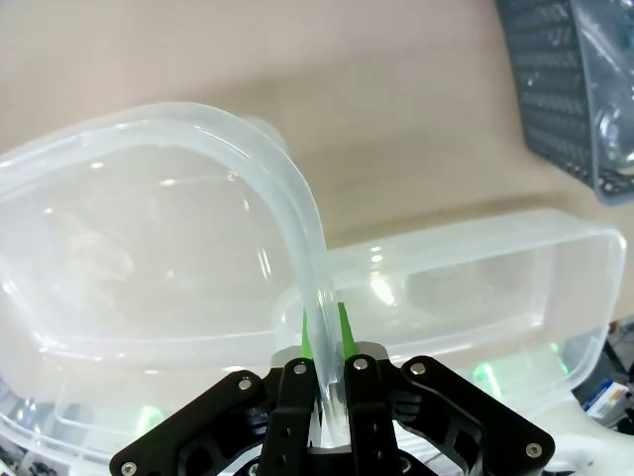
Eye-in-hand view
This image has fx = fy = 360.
Along the camera's viewing axis, point column 277, row 38 is 271 millimeters out.
From where the picture was taken, point column 587, row 190 is about 321 millimeters away.
Relative to the camera, point column 617, row 149 sits at a depth of 253 millimeters.
Point column 197, row 313 and point column 495, row 159 differ in depth, and the closer of them is point column 495, row 159.
Between point column 277, row 38 and point column 587, row 190, the distance is 360 millimeters.
